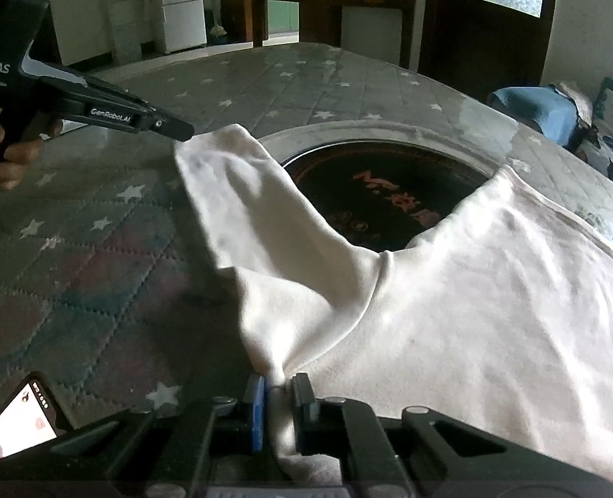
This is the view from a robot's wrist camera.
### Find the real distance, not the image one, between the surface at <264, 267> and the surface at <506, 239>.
That's roughly 19 cm.

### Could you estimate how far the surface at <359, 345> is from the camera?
19 cm.

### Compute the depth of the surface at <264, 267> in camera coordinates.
That's 23 cm.

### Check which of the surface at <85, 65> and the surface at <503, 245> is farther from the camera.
That would be the surface at <85, 65>.

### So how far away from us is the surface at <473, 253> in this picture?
About 25 cm from the camera.

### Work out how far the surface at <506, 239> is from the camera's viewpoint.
27 cm, roughly.

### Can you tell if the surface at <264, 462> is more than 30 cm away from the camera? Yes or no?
no

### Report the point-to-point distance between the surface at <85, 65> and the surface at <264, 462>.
Looks like 502 cm.

